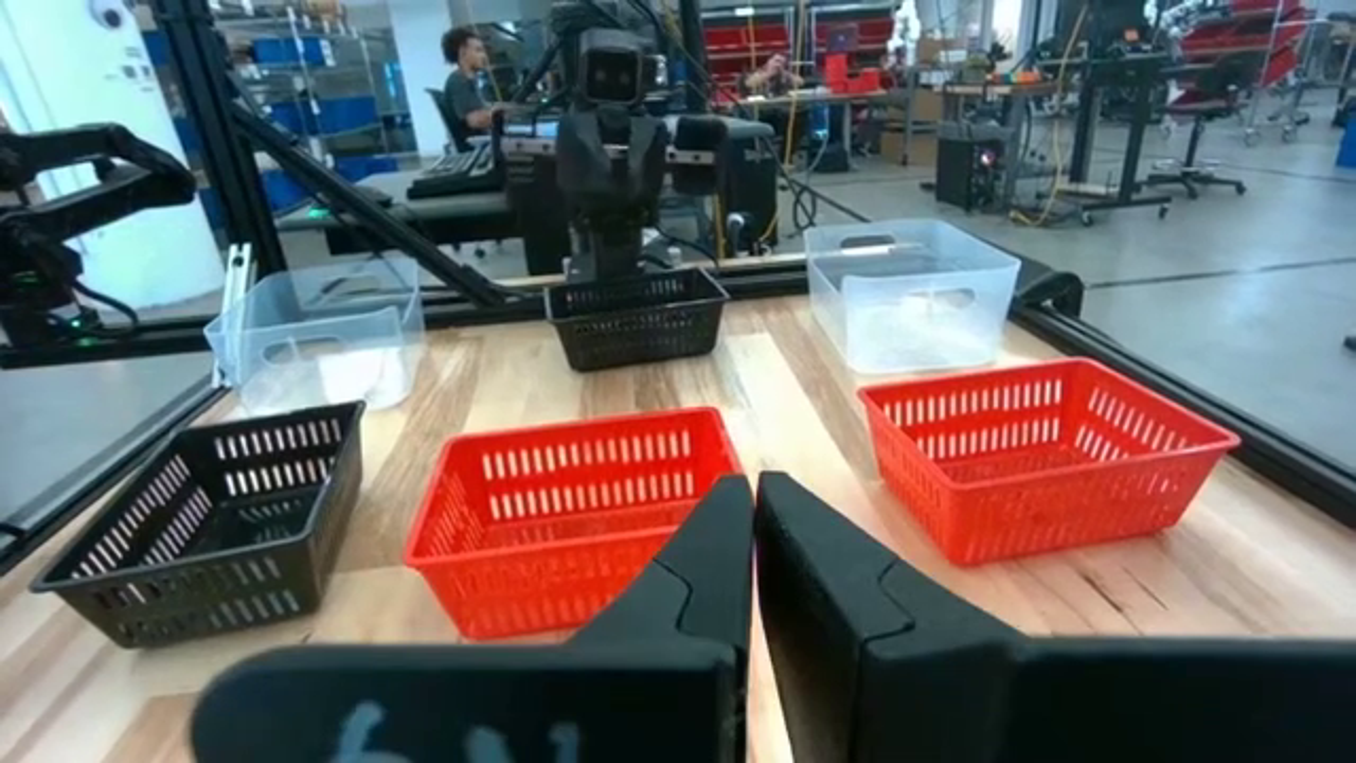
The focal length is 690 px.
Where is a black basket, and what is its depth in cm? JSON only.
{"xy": [643, 318], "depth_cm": 58.9}
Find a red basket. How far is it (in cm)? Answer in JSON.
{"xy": [1009, 427], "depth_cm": 42.1}
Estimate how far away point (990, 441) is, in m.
0.423
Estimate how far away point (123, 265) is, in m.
3.158
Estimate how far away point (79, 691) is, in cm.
30.4
